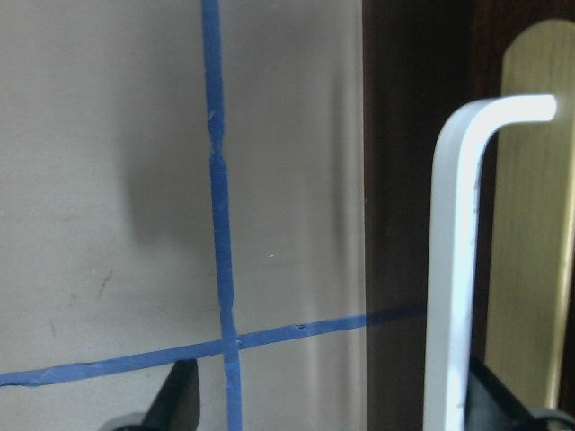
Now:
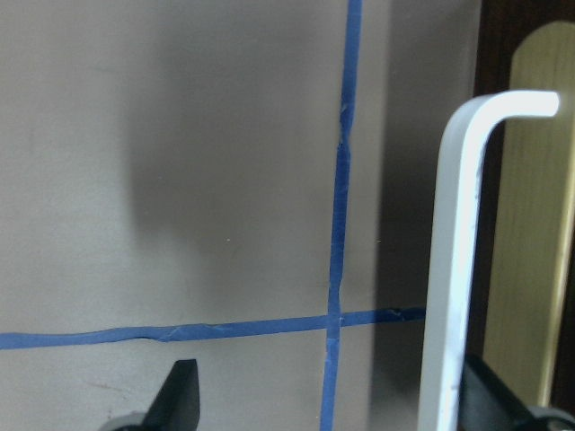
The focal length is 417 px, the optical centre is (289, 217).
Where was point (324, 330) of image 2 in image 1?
[221, 356]
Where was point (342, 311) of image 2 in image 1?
[239, 333]
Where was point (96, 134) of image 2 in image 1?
out of view
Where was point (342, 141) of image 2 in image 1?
[214, 152]
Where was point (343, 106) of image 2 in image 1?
[210, 113]
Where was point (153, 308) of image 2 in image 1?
[15, 352]
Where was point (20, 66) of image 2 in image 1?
out of view
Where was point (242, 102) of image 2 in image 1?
[87, 120]
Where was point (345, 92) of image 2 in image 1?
[210, 98]
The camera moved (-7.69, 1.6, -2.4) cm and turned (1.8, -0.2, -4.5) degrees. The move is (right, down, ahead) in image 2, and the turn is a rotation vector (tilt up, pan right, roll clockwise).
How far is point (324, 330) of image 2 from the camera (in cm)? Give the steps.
Same point in image 1: (221, 356)
Lens distortion: small
Without the rotation = (221, 356) rotated by (-1.8, 0.2, 4.5) degrees = (210, 365)
Parallax in x = 210 - 324 = -114 px
Pixels from centre = 210 - 289 = -79 px
Depth = (focal length · move right - pixels from centre · move ahead) / parallax = (417 · (-7.69) - (-79) · (-2.4)) / (-114) = (-3206.73 - 189.6) / (-114) = -3396.33 / (-114) = 29.8 cm
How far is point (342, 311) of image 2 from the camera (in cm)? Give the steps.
Same point in image 1: (239, 333)
Lens distortion: small
Without the rotation = (239, 333) rotated by (-1.8, 0.2, 4.5) degrees = (230, 343)
Parallax in x = 230 - 342 = -112 px
Pixels from centre = 230 - 289 = -59 px
Depth = (focal length · move right - pixels from centre · move ahead) / parallax = (417 · (-7.69) - (-59) · (-2.4)) / (-112) = (-3206.73 - 141.6) / (-112) = -3348.33 / (-112) = 29.9 cm
